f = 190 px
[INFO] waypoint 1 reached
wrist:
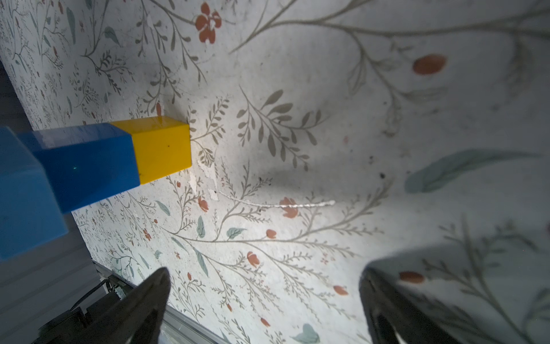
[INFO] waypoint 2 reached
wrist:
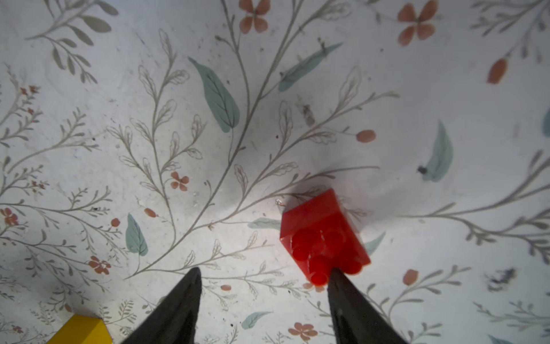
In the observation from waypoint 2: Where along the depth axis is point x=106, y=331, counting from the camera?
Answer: Estimated at 18.3 cm.
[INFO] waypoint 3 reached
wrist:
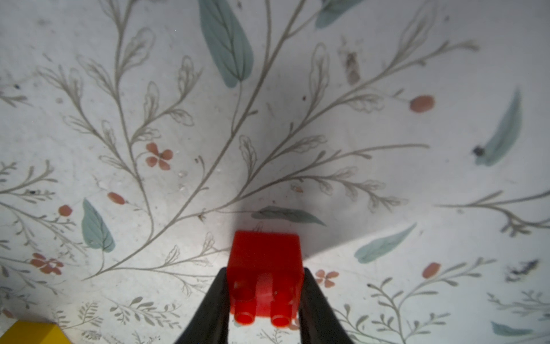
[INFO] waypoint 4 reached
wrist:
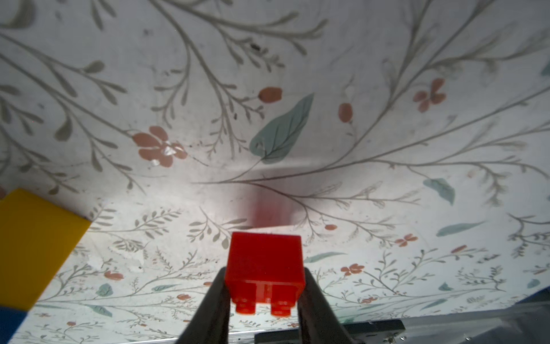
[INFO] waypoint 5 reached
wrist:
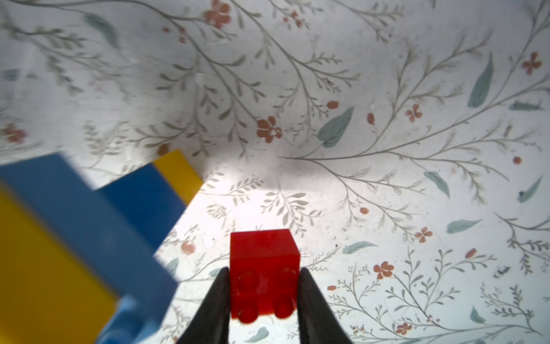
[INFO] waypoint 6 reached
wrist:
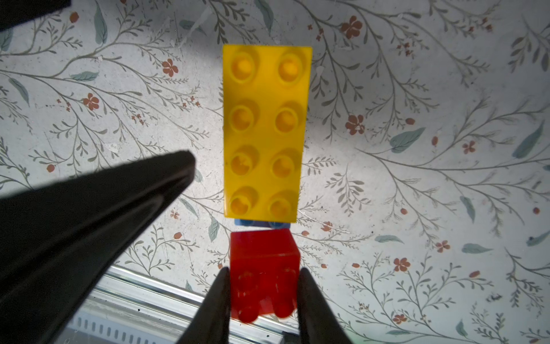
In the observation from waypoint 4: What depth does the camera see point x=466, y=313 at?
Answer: About 25.9 cm.
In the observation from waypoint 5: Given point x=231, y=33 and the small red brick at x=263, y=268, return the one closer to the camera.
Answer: Looks like the small red brick at x=263, y=268.
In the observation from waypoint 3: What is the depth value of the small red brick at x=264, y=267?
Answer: Roughly 8.1 cm.
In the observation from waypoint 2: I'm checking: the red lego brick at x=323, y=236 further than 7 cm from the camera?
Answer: Yes
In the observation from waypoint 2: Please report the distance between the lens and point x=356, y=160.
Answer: It's 9.4 cm away.
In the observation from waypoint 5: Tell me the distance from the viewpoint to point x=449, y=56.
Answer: Maybe 13.7 cm.
